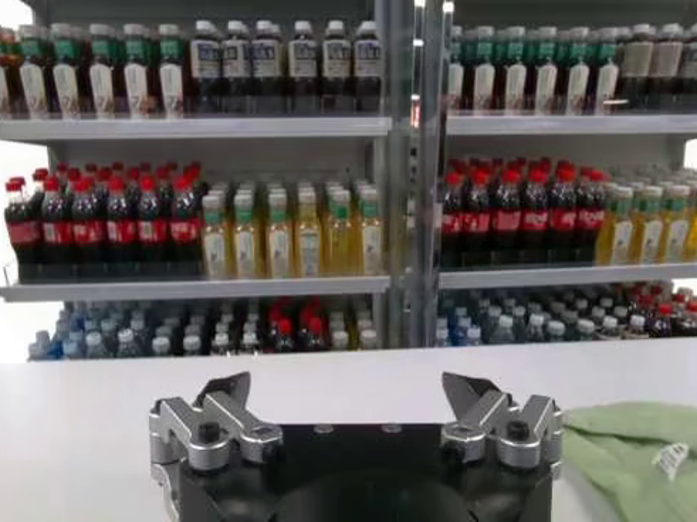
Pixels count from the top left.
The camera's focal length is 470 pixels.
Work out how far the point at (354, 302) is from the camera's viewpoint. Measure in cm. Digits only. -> 135.5
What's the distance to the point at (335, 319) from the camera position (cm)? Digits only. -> 124.1
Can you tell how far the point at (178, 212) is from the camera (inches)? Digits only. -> 40.7
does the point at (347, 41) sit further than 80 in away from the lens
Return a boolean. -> false
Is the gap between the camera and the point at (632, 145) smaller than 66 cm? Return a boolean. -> false
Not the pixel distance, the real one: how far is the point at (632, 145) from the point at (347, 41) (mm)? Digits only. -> 1026
